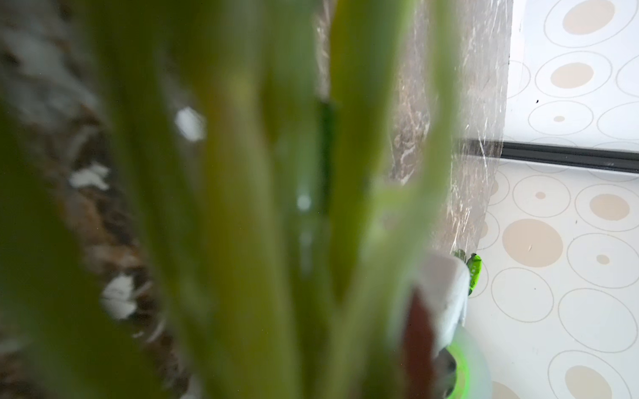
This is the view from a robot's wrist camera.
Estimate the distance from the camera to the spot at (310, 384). 8.3 centimetres
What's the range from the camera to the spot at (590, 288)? 60.1 centimetres
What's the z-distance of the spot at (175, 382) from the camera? 7.5 centimetres
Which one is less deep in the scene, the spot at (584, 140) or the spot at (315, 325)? the spot at (315, 325)
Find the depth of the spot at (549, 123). 66.2 centimetres
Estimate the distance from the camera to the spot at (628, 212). 62.9 centimetres
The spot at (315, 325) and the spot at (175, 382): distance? 4.0 centimetres
